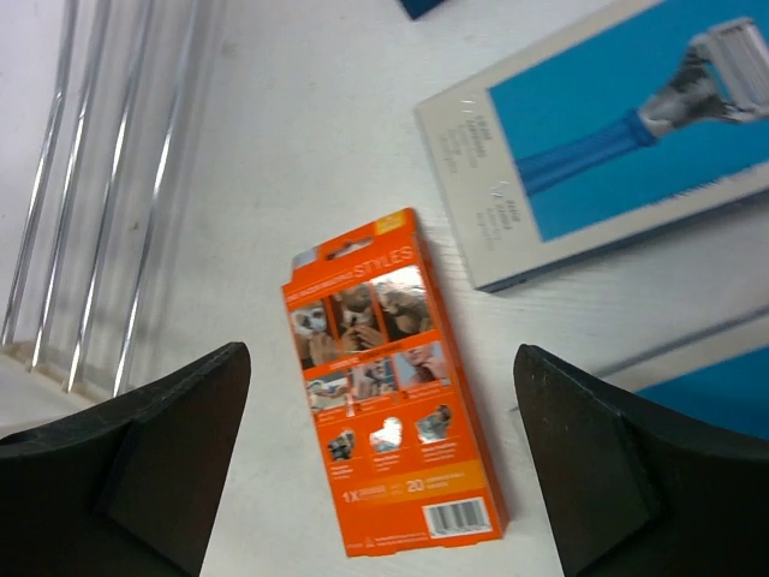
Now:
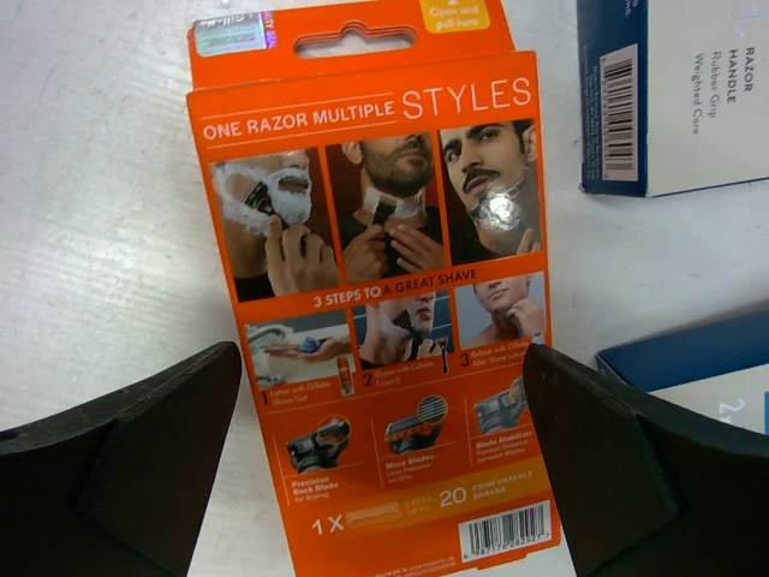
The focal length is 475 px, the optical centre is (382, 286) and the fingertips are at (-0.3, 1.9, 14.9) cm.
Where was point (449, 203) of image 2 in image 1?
[382, 312]
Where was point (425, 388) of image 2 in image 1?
[387, 412]
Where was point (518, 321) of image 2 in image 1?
[429, 370]
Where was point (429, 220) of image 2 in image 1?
[374, 321]
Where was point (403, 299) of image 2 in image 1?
[368, 362]
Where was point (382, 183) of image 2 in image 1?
[351, 308]
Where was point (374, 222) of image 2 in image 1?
[350, 326]
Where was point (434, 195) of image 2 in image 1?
[375, 309]
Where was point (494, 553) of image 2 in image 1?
[452, 535]
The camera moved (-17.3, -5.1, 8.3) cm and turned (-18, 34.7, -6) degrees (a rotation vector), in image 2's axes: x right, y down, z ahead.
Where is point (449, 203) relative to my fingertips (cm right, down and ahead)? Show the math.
In image 1: (382, 312)
Lens distortion: small
With the camera's turn undone = (382, 312) rotated by (18, -34.7, 6) degrees = (50, 125)
Shift in x = 50 - 449 = -399 px
Pixels from centre = 50 - 382 = -332 px
Depth = (focal length * move right - pixels from centre * move ahead) / shift = (475 * (-17.3) - (-332) * 8.3) / (-399) = (-8217.5 - (-2755.6)) / (-399) = -5461.9 / (-399) = 13.7 cm
Right of the camera = (x - centre x) * depth / focal length = (449 - 382) * 13.7 / 475 = 1.9 cm
Down from the camera = (y - centre y) * depth / focal length = (203 - 286) * 13.7 / 475 = -2.4 cm
From the fingertips = (right, down, depth) - fingertips = (1.9, -2.4, 13.7) - (-0.3, 1.9, 14.9) = (2.2, -4.3, -1.2) cm
If I closed now, would that point be between the fingertips? no
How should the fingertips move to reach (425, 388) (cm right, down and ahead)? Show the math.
In image 1: (387, 412)
Lens distortion: small
With the camera's turn undone = (387, 412) rotated by (18, -34.7, 6) degrees = (56, 248)
Shift in x = 56 - 425 = -369 px
Pixels from centre = 56 - 382 = -326 px
Depth = (focal length * move right - pixels from centre * move ahead) / shift = (475 * (-17.3) - (-326) * 8.3) / (-369) = (-8217.5 - (-2705.8)) / (-369) = -5511.7 / (-369) = 14.9 cm
Right of the camera = (x - centre x) * depth / focal length = (425 - 382) * 14.9 / 475 = 1.3 cm
Down from the camera = (y - centre y) * depth / focal length = (388 - 286) * 14.9 / 475 = 3.2 cm
From the fingertips = (right, down, depth) - fingertips = (1.3, 3.2, 14.9) - (-0.3, 1.9, 14.9) = (1.6, 1.3, 0.0) cm
If I closed now, would that point be between the fingertips? yes
